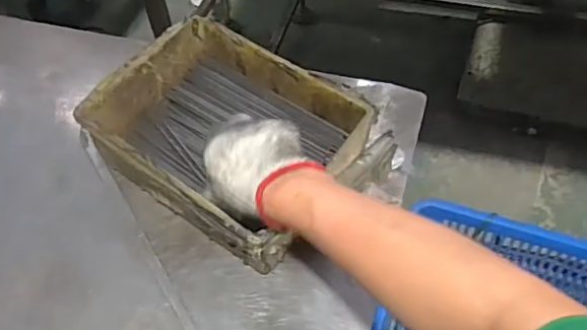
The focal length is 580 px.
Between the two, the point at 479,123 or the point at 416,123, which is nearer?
the point at 416,123

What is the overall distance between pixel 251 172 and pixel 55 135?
0.945 ft

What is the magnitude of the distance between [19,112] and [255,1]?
1.261 meters

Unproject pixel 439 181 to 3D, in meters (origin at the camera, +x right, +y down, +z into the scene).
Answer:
(0.365, 0.041, 1.450)

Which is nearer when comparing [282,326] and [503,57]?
[282,326]

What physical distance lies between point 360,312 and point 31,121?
41.6cm

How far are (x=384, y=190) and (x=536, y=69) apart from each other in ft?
3.838

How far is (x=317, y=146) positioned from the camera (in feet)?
1.914

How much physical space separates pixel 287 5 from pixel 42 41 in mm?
1051

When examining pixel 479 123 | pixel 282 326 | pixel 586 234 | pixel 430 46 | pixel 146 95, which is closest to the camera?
pixel 282 326

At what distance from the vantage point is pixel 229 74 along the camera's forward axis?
63.1 centimetres

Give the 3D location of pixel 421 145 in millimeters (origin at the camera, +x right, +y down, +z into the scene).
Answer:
(329, -49, 1485)

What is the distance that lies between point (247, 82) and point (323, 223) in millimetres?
270

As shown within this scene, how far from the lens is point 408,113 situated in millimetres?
625

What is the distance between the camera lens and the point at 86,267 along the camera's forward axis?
21.00 inches

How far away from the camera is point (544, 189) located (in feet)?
4.501

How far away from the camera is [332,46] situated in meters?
1.709

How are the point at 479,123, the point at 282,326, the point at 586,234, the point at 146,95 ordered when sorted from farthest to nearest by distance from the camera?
the point at 479,123 > the point at 586,234 > the point at 146,95 > the point at 282,326

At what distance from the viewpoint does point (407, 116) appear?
623 mm

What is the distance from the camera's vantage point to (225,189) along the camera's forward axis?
46.7cm

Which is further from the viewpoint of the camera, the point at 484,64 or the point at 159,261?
the point at 484,64

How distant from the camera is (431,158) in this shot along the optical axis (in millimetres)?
1466

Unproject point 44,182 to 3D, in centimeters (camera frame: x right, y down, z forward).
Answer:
(-25.5, 1.8, 59.2)
